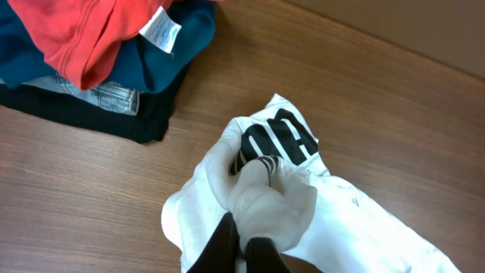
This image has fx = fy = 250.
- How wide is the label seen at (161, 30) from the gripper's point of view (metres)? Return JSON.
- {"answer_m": 0.032}
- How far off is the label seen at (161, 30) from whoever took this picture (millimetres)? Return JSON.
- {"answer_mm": 257}
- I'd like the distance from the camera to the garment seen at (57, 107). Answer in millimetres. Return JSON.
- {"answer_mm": 305}
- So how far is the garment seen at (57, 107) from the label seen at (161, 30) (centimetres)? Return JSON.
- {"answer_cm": 17.1}
